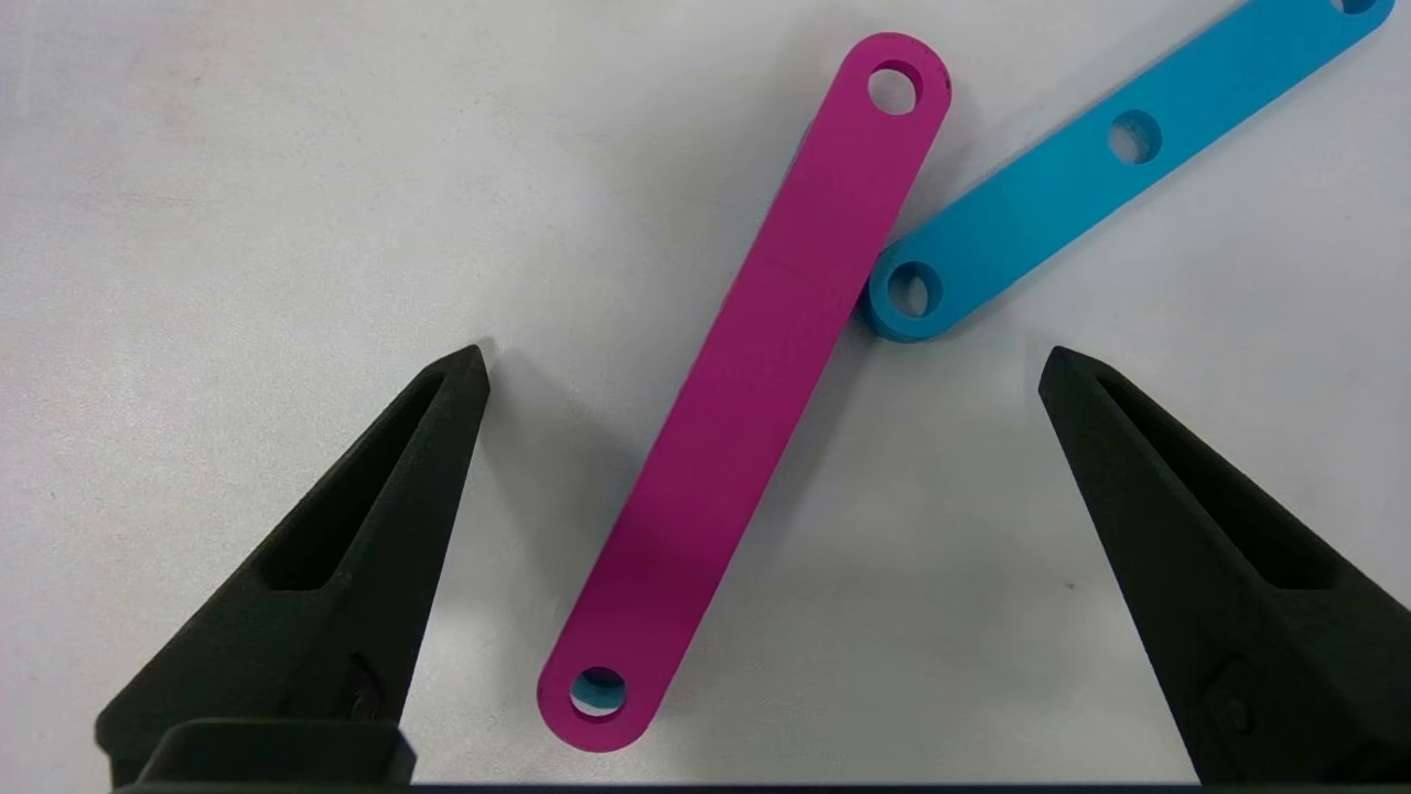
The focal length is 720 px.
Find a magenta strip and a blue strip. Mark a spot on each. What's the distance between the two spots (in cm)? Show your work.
Magenta strip: pixel (760, 386), depth ~ 11.9 cm
Blue strip: pixel (1102, 168), depth ~ 13.1 cm
Offset in the image plane ~ 7.6 cm
Depth offset = 13.1 - 11.9 = 1.2 cm
Total distance = sqrt(offset in the image plane**2 + depth offset**2) = sqrt(7.6**2 + 1.2**2) = 7.7 cm
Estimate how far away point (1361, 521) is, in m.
0.143
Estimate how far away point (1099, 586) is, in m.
0.139
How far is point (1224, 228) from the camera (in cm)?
14.2
